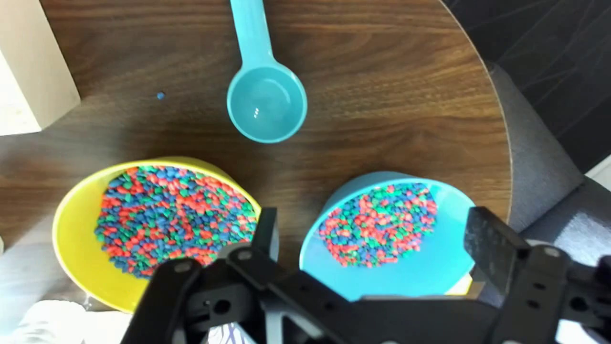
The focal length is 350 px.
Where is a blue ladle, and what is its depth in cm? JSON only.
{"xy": [268, 104], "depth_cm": 28.6}
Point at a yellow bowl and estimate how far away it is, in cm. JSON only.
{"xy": [76, 233], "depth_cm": 28.5}
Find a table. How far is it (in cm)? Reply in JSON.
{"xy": [405, 95], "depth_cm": 31.5}
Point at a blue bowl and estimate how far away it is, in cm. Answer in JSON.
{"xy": [425, 270], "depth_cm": 37.9}
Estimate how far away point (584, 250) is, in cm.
106.6
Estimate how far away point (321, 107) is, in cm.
31.3
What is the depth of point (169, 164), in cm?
25.4
